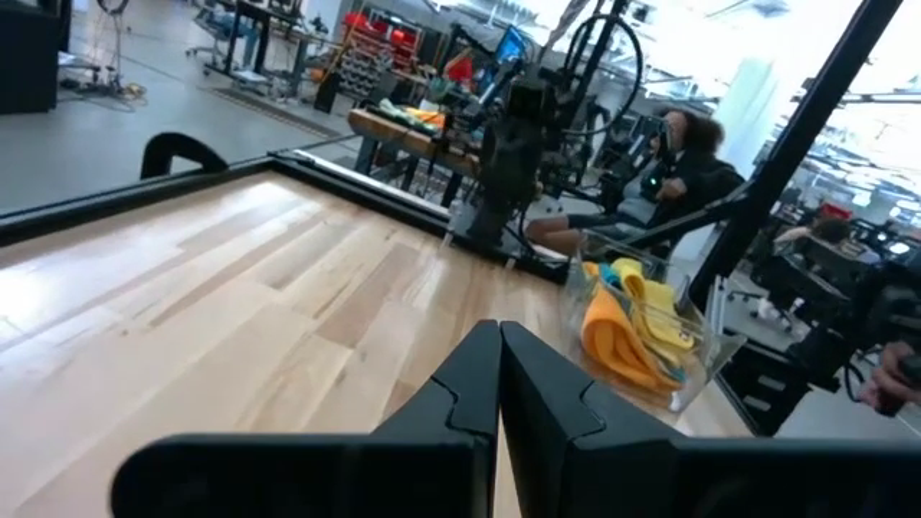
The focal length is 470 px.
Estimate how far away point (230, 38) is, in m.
5.091
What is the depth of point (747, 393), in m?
0.776
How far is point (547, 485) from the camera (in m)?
0.068
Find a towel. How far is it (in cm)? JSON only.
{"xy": [612, 344], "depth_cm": 52.2}
